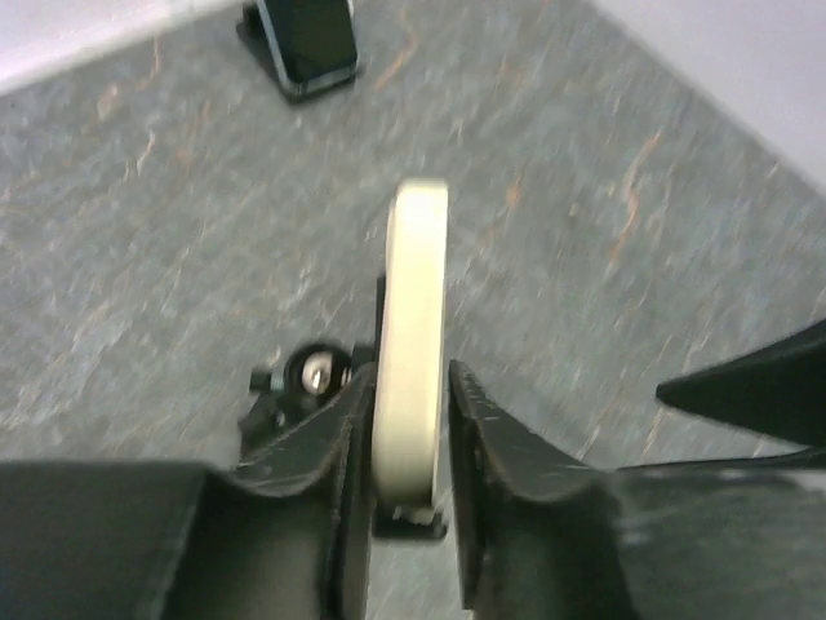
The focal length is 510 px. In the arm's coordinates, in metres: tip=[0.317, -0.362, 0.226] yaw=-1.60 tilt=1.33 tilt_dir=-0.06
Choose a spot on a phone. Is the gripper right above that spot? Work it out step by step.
Phone: at (311, 38)
Spot straight below the gripper: (414, 374)
Offset right in the picture ≈ -0.071 m
Offset up in the picture ≈ 0.335 m
Picture right, in the arm's axes = (cos(yaw), sin(yaw)) = (cos(-1.60), sin(-1.60)) = (-0.029, -1.000)
Picture up, in the arm's axes = (-sin(yaw), cos(yaw)) = (1.000, -0.029)
Move = offset right * picture right + offset up * picture up = -0.071 * (-0.029, -1.000) + 0.335 * (1.000, -0.029) = (0.337, 0.061) m
New position = tip + move = (0.317, -0.362) + (0.337, 0.061) = (0.654, -0.301) m
Length of the move = sqrt(0.337^2 + 0.061^2) = 0.342 m
Lined up (within 0.02 m)? 0.342 >= 0.02, so no
